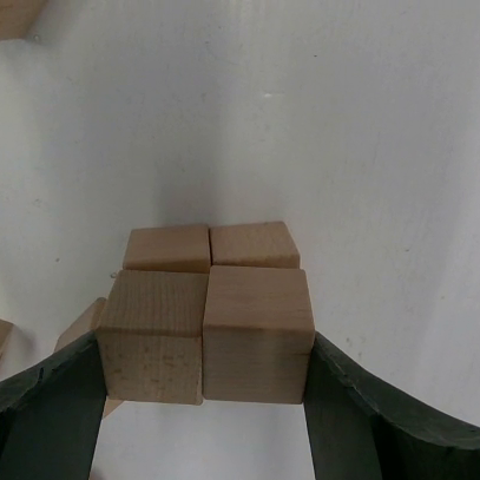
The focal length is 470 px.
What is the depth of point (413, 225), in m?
0.19
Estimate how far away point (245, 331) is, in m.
0.13
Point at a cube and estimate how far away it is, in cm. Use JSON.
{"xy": [257, 313], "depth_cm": 13.1}
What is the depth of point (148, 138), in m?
0.16
